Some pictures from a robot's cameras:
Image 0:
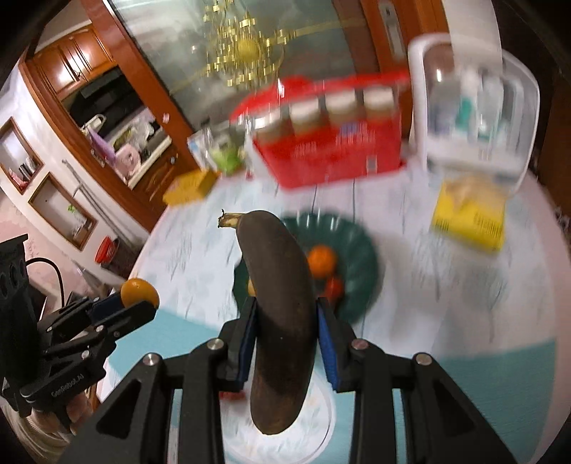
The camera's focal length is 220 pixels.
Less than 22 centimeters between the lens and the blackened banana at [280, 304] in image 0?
yes

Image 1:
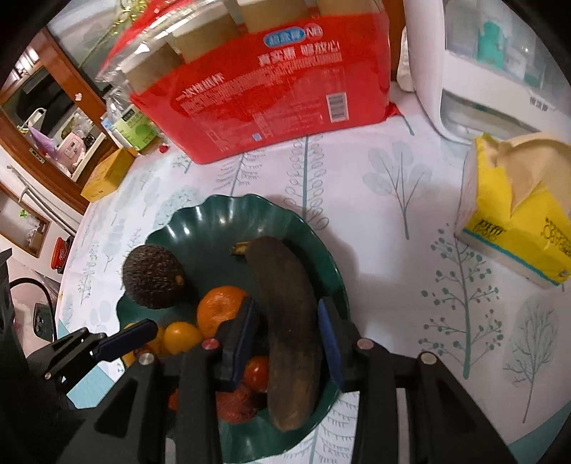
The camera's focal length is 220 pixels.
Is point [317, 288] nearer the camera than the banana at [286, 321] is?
no

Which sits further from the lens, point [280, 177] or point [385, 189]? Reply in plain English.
Point [280, 177] is the farther one.

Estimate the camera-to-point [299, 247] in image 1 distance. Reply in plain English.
Around 16.1 centimeters.

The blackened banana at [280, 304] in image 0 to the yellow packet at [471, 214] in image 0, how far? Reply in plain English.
Approximately 32.1 centimeters.

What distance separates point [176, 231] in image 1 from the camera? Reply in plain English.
Depth: 21.0 centimeters.

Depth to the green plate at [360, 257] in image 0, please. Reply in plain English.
32.3 centimeters or so.

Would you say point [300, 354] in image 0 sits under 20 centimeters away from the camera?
yes

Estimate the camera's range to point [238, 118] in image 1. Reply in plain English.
Close to 20.2 centimeters.

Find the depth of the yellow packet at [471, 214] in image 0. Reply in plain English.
Approximately 23.8 centimeters.

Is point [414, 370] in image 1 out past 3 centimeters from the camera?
yes

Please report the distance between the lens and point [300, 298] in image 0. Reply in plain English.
I'd say 10.3 centimeters.

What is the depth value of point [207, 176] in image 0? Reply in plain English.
Roughly 61.2 centimeters.

